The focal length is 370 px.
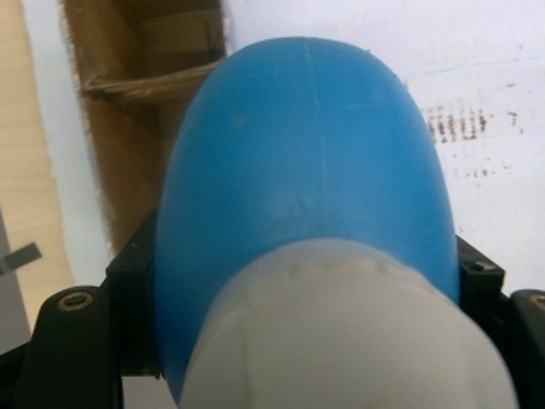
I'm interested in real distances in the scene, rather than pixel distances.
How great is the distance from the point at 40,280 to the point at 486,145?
1.815ft

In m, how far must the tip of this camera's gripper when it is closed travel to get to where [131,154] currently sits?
0.233

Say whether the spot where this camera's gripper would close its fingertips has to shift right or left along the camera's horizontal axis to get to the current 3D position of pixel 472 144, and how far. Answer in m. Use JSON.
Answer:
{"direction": "right", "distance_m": 0.218}

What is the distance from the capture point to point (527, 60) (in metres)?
0.411

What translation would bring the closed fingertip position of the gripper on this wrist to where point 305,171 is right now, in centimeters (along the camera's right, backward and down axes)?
(0.5, 3.5, -1.5)

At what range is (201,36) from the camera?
386 mm

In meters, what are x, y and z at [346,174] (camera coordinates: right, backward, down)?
(0.016, -0.080, -0.006)

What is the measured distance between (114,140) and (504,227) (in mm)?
427

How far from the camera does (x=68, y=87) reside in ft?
1.306

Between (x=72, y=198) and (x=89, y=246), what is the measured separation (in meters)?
0.060

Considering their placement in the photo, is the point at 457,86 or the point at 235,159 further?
the point at 457,86

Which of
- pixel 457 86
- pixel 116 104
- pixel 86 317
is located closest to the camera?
pixel 86 317

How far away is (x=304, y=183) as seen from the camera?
7.9 cm

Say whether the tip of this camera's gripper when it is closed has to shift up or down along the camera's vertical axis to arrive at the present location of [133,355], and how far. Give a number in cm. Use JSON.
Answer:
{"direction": "down", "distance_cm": 2.9}

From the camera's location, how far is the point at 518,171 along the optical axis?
1.412ft

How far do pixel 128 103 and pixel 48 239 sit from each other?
23.7 cm

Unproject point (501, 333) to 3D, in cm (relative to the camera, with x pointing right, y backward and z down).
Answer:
(5.1, -8.5, 2.9)

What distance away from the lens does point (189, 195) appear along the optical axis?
0.273ft

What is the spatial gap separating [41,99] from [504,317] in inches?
18.41

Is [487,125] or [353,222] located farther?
[487,125]

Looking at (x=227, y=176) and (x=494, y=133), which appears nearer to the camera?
(x=227, y=176)

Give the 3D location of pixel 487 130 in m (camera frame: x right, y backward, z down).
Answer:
(0.236, -0.421, -0.081)

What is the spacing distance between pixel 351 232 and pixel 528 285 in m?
0.481

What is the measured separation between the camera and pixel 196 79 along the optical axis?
0.266 metres

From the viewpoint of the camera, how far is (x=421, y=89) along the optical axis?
41.0 centimetres

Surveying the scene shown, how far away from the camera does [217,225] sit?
79mm

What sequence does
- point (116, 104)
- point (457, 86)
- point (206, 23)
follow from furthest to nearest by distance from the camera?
point (457, 86), point (206, 23), point (116, 104)
